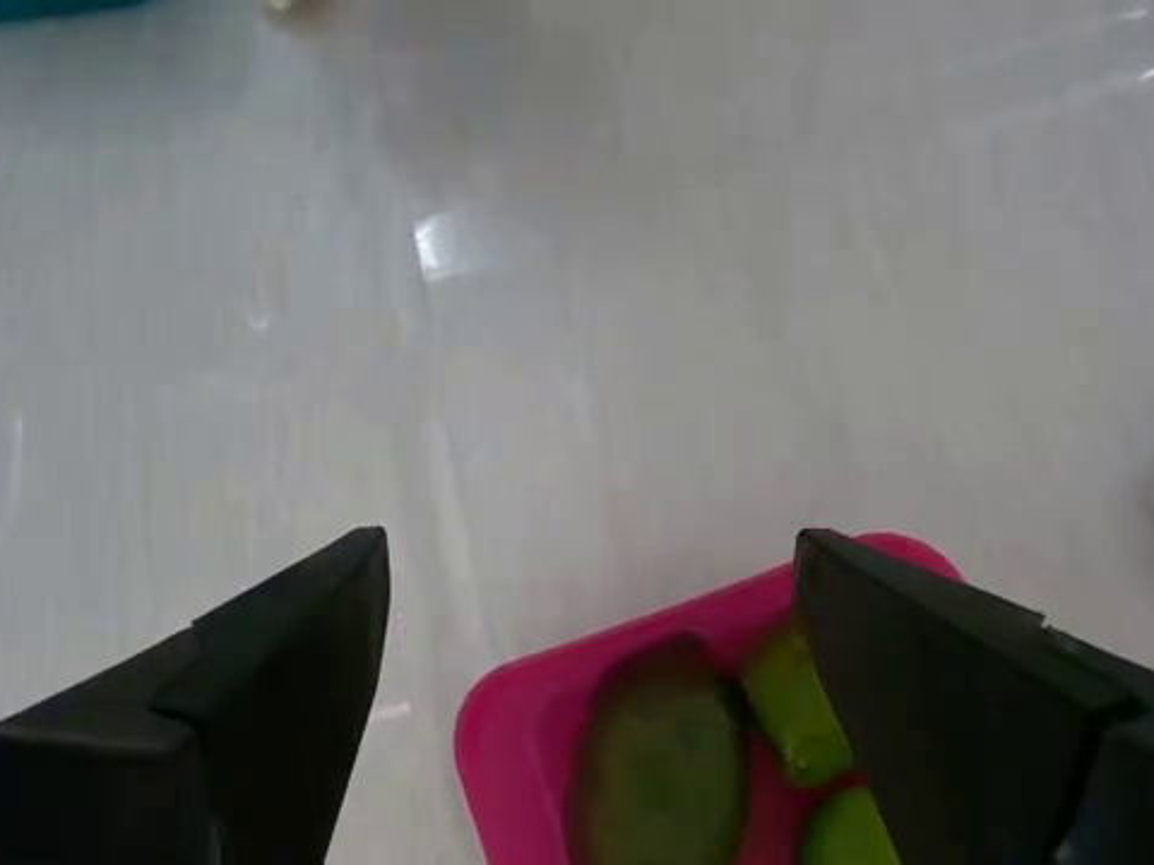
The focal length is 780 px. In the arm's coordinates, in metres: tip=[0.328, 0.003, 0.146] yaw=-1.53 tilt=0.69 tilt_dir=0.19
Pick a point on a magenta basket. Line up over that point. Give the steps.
Magenta basket: at (525, 707)
Spot straight below the gripper: (613, 631)
Offset right in the picture ≈ -0.023 m
Offset up in the picture ≈ -0.017 m
Picture right, in the arm's axes = (cos(yaw), sin(yaw)) = (cos(-1.53), sin(-1.53)) = (0.041, -0.999)
Picture up, in the arm's axes = (-sin(yaw), cos(yaw)) = (0.999, 0.041)
Move = offset right × picture right + offset up × picture up = -0.023 × (0.041, -0.999) + (-0.017) × (0.999, 0.041) = (-0.018, 0.022) m
Goal = tip + move = (0.328, 0.003) + (-0.018, 0.022) = (0.310, 0.025) m
Distance to move = √((-0.018)² + 0.022²) = 0.028 m
Lined up before moving (within 0.02 m)? 0.028 ≥ 0.02, so no
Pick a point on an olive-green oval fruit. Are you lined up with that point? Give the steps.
Olive-green oval fruit: at (657, 784)
Spot straight below the gripper: (613, 631)
Offset right in the picture ≈ 0.009 m
Offset up in the picture ≈ -0.035 m
Picture right, in the arm's axes = (cos(yaw), sin(yaw)) = (cos(-1.53), sin(-1.53)) = (0.041, -0.999)
Picture up, in the arm's axes = (-sin(yaw), cos(yaw)) = (0.999, 0.041)
Move = offset right × picture right + offset up × picture up = 0.009 × (0.041, -0.999) + (-0.035) × (0.999, 0.041) = (-0.035, -0.010) m
Goal = tip + move = (0.328, 0.003) + (-0.035, -0.010) = (0.293, -0.007) m
Distance to move = √((-0.035)² + (-0.010)²) = 0.036 m
Lined up (within 0.02 m)? 0.036 ≥ 0.02, so no
